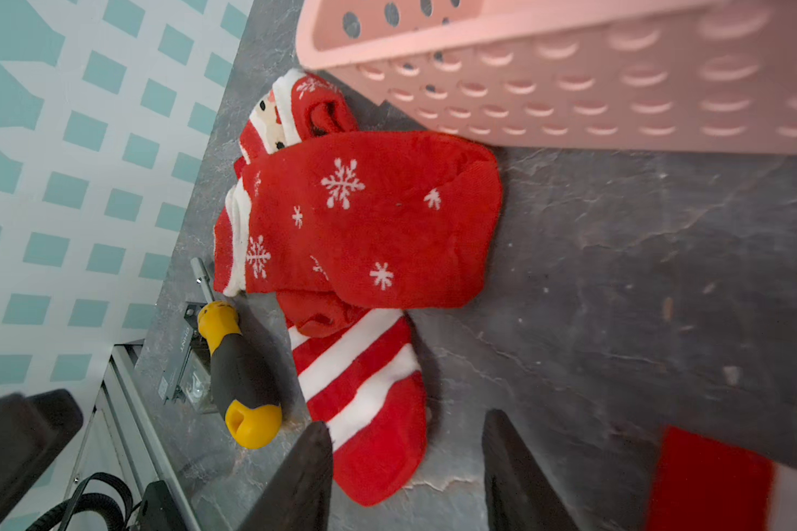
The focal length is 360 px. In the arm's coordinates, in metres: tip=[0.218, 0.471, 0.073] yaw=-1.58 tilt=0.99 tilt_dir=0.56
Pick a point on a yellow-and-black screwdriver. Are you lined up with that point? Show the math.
Yellow-and-black screwdriver: pixel (245, 392)
Where the gripper would land if it went straight down: (503, 425)
Gap right in the image ~ -0.140 m
Gap up in the image ~ 0.007 m
Image right, in the arm's axes = (cos(yaw), sin(yaw)) = (cos(-1.58), sin(-1.58)) = (-0.009, -1.000)
Image up, in the arm's axes = (-sin(yaw), cos(yaw)) = (1.000, -0.009)
Move = gap right * image right + gap up * image up = -0.140 * (-0.009, -1.000) + 0.007 * (1.000, -0.009) = (0.008, 0.140) m
Goal = tip + move = (0.218, 0.471) + (0.008, 0.140) = (0.226, 0.611) m
Distance to move = sqrt(0.008**2 + 0.140**2) = 0.140 m
Lined up (within 0.02 m)? 0.140 >= 0.02, so no
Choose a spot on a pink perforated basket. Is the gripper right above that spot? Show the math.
Pink perforated basket: pixel (639, 38)
Where the gripper would land if it went straight down: (503, 425)
Gap right in the image ~ 0.067 m
Gap up in the image ~ 0.076 m
Image right, in the arm's axes = (cos(yaw), sin(yaw)) = (cos(-1.58), sin(-1.58)) = (-0.009, -1.000)
Image up, in the arm's axes = (-sin(yaw), cos(yaw)) = (1.000, -0.009)
Move = gap right * image right + gap up * image up = 0.067 * (-0.009, -1.000) + 0.076 * (1.000, -0.009) = (0.075, -0.068) m
Goal = tip + move = (0.218, 0.471) + (0.075, -0.068) = (0.293, 0.403) m
Distance to move = sqrt(0.075**2 + (-0.068)**2) = 0.101 m
Lined up (within 0.02 m)? 0.101 >= 0.02, so no
